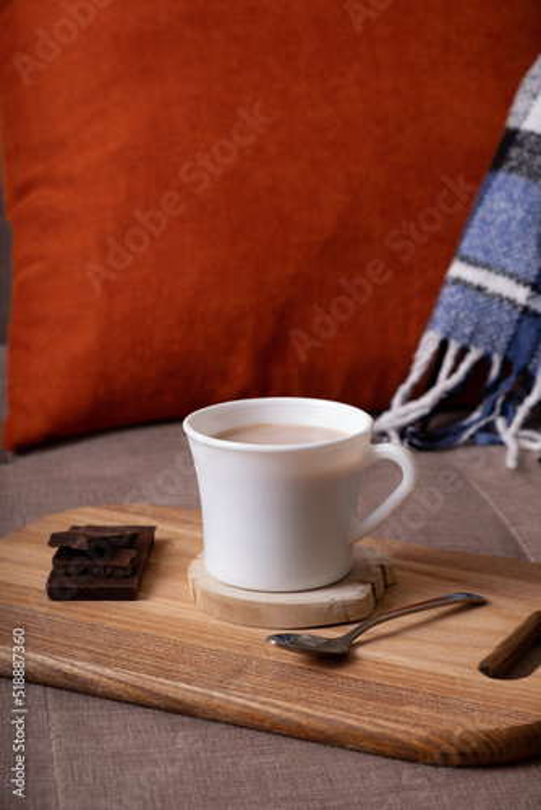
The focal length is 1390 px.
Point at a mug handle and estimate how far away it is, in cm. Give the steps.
Pixel: (396, 494)
Edges: (353, 541), (405, 447)
Apparent size = sqrt((405 - 353)^2 + (541 - 447)^2) = 107 px
Actual size ≈ 5.2 cm
Distance from the camera = focal length * actual size / apparent size = 1390 * 5.2 / 107 = 67.6 cm
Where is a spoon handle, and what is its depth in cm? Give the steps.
Pixel: (415, 609)
Edges: (342, 637), (483, 596)
Apparent size = sqrt((483 - 342)^2 + (637 - 596)^2) = 147 px
Actual size ≈ 6.8 cm
Distance from the camera = focal length * actual size / apparent size = 1390 * 6.8 / 147 = 64.3 cm
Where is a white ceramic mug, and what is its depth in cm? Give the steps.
Pixel: (287, 493)
Edges: (203, 522), (408, 451)
Apparent size = sqrt((408 - 203)^2 + (522 - 451)^2) = 217 px
Actual size ≈ 10.1 cm
Distance from the camera = focal length * actual size / apparent size = 1390 * 10.1 / 217 = 64.7 cm
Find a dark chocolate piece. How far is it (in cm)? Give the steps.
Pixel: (104, 584)
Edges: (49, 598), (148, 558)
Apparent size = sqrt((148 - 49)^2 + (598 - 558)^2) = 107 px
Actual size ≈ 5.0 cm
Distance from the camera = focal length * actual size / apparent size = 1390 * 5.0 / 107 = 65.0 cm
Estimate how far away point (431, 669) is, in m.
0.595
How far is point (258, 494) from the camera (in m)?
0.641
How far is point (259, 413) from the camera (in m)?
0.697
